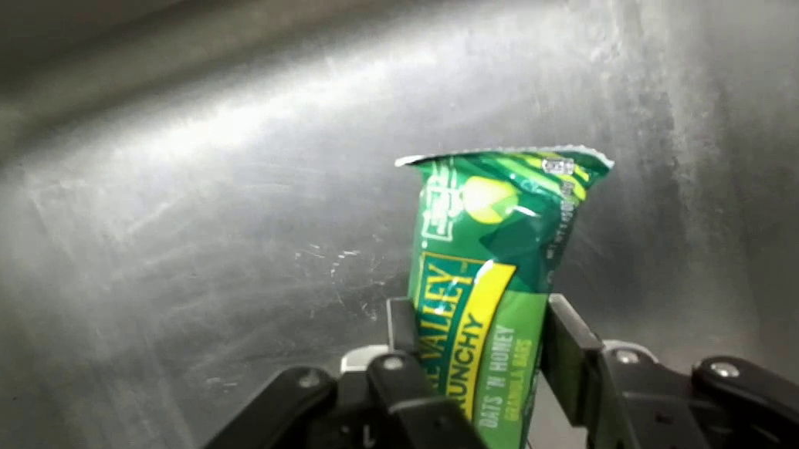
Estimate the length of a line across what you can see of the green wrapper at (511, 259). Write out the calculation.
Physical size ~ 8.0 cm
Edges: (503, 151), (525, 438)
Apparent size = sqrt((525 - 503)**2 + (438 - 151)**2) = 288 px
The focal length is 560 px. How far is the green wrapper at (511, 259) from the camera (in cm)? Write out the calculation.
Distance from the camera = focal length * physical size / apparent size = 560 * 8.0 / 288 = 15.6 cm
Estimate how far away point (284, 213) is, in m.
0.295
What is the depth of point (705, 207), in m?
0.275
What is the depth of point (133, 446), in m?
0.335
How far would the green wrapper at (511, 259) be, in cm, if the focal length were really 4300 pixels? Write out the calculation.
Distance from the camera = focal length * physical size / apparent size = 4300 * 8.0 / 288 = 119.4 cm
